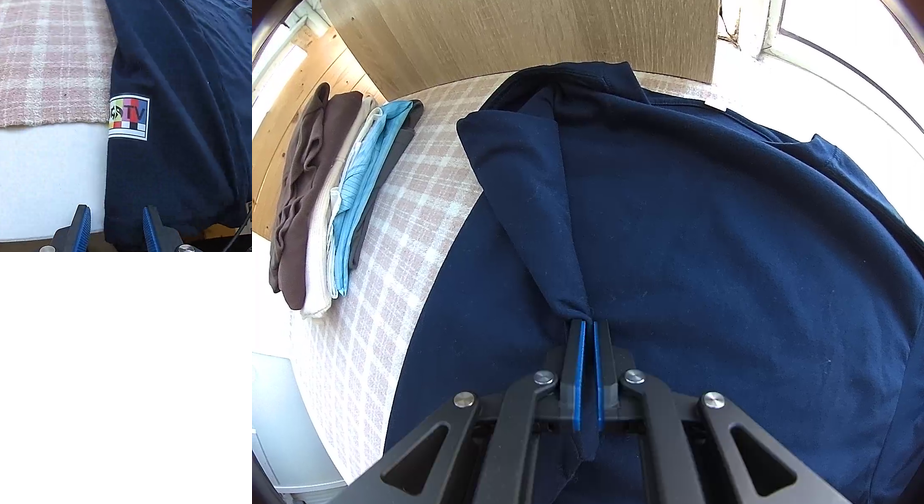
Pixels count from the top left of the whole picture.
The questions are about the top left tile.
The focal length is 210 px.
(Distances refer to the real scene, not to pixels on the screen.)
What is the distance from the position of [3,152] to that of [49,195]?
0.132 ft

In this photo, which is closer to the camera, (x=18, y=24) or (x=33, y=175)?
(x=33, y=175)

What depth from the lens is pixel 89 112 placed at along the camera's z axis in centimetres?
14.4

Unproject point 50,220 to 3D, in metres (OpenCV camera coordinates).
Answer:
(-0.046, 0.056, 0.109)

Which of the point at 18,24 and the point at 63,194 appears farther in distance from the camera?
the point at 18,24

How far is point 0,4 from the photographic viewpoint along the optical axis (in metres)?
0.160

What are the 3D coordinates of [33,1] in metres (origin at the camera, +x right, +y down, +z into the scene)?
(-0.095, -0.137, 0.176)

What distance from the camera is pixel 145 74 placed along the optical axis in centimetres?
15.1

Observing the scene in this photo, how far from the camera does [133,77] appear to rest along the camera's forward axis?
0.497 ft

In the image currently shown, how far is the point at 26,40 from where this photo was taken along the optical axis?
152 mm

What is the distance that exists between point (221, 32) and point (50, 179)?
303mm

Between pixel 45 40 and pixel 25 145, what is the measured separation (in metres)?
0.095

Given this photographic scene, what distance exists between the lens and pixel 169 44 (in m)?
0.176

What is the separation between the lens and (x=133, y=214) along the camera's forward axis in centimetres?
11.9

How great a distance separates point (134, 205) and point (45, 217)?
0.056m

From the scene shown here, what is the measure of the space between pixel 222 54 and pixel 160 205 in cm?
21.2

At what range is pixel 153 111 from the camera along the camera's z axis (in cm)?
14.4

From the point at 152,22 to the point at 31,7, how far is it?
123 millimetres

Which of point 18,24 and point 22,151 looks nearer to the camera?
point 22,151

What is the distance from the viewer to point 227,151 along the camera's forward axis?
0.154m

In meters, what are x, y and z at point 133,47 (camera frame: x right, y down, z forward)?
(0.007, -0.064, 0.160)
